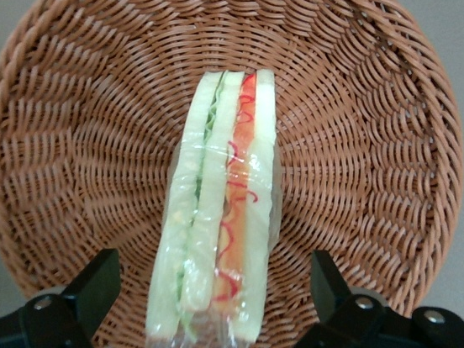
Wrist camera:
1. Determine the lateral and vertical displacement of the end effector required to align it with the basket at pixel (373, 112) in the gripper frame.
Right: 4.0 inches; up: 2.7 inches.
2. Given the gripper's current pointing direction, how far ahead of the fingertips is the basket at pixel (373, 112)?
2.6 inches.
